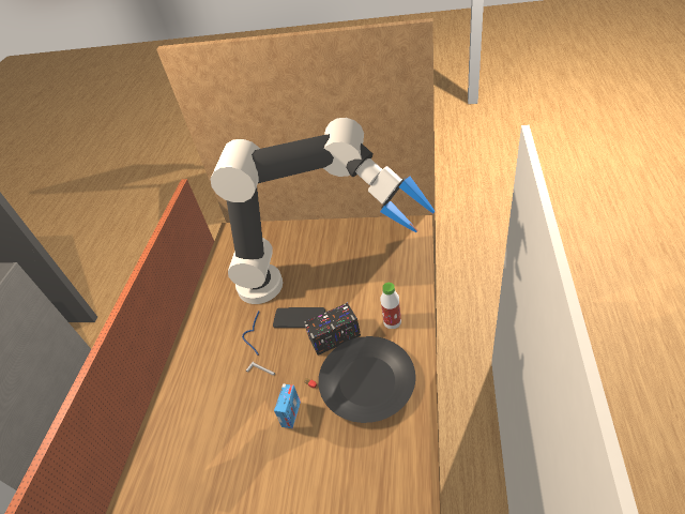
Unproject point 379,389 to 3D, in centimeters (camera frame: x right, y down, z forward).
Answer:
(8.8, 31.6, 120.6)

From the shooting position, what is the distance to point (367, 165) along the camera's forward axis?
125.2 cm

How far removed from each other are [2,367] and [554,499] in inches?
80.54

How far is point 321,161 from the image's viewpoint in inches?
48.63

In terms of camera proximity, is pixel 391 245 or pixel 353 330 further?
pixel 391 245

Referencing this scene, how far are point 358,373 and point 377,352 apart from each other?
0.073 meters

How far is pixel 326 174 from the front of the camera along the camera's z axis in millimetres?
1606

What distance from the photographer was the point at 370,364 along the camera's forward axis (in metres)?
1.257

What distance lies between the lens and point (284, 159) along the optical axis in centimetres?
119.4

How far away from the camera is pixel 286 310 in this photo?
1414 mm

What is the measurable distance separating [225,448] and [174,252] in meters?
0.641

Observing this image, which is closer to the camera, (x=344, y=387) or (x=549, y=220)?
(x=549, y=220)

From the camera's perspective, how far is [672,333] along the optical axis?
2.171m

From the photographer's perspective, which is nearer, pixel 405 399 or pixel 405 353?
pixel 405 399

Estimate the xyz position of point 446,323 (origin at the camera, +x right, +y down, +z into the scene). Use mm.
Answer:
(489, 314, 2369)

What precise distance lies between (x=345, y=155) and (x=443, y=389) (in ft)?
4.201

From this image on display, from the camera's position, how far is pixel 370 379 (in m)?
1.227

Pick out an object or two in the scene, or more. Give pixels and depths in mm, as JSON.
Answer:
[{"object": "box", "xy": [287, 406], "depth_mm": 1126}, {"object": "plate", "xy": [366, 379], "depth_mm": 1229}, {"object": "phone", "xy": [294, 317], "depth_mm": 1391}]
